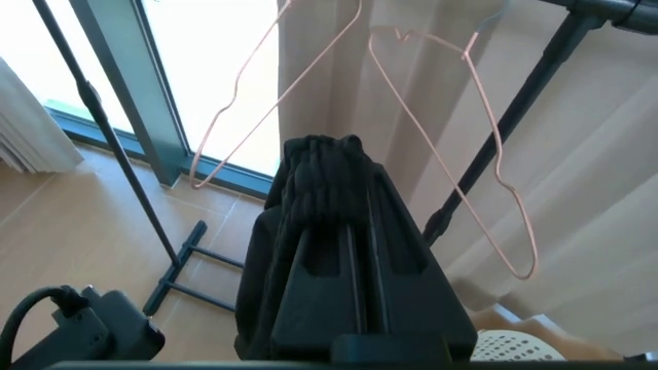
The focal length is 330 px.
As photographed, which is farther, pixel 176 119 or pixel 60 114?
pixel 60 114

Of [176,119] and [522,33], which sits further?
[176,119]

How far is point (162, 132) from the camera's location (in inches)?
53.85

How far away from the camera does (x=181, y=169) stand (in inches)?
61.86

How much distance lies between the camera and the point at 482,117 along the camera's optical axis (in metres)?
0.665

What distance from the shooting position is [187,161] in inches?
62.01

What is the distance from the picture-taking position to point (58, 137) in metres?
1.394

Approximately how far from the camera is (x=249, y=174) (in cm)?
155.4

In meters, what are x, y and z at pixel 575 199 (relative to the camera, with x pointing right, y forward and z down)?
(0.564, 0.760, 0.033)

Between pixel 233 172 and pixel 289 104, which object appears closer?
pixel 289 104

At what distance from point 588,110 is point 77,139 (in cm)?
200.2

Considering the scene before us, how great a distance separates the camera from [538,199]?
79.4 centimetres

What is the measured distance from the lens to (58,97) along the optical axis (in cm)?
157.4

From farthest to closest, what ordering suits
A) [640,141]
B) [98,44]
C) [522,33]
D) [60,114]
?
1. [60,114]
2. [98,44]
3. [640,141]
4. [522,33]

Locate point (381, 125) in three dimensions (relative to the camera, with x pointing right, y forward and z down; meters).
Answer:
(0.128, 0.810, -0.145)

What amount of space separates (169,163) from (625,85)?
1.523 m

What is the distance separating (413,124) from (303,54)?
28.9 cm

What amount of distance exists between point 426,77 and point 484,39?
137mm

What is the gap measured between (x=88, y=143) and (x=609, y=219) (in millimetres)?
2053

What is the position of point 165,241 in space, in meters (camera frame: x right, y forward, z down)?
(-0.584, 1.177, 0.197)

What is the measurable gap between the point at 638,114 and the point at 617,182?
0.540 feet

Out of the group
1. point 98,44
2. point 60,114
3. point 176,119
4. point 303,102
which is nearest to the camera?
point 303,102

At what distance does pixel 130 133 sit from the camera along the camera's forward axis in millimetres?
1624
